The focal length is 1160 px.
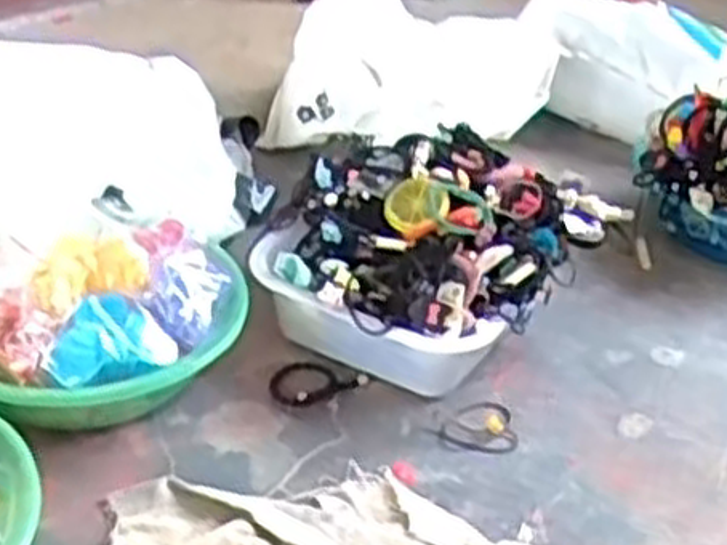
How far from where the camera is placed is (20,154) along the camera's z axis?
1.078 m

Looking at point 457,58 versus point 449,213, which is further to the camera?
point 457,58

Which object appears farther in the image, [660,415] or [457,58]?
[457,58]

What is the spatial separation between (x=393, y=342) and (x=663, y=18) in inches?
25.41

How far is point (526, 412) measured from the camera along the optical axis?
905 millimetres

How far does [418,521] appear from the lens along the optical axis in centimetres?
79.5

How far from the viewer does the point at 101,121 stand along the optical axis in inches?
44.69

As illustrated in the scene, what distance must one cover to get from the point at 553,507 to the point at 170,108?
1.939 feet

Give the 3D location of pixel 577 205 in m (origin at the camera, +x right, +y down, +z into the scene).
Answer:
(0.185, -0.057, 0.991)

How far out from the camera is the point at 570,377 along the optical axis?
0.941 meters

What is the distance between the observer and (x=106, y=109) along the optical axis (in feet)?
3.760

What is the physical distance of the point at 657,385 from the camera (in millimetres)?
955

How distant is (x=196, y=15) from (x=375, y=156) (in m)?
0.813

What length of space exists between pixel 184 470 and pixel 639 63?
0.739 m

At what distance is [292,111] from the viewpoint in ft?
4.148

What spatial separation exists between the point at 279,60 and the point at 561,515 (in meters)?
0.864

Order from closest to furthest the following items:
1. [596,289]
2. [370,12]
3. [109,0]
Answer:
[596,289]
[370,12]
[109,0]

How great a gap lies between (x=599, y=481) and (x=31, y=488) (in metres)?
0.401

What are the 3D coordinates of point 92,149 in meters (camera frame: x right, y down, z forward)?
(-0.253, -0.115, 1.098)

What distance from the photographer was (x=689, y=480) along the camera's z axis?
858 mm

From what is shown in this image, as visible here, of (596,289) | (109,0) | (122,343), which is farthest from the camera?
(109,0)

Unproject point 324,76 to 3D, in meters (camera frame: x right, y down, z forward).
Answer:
(-0.042, -0.209, 1.231)
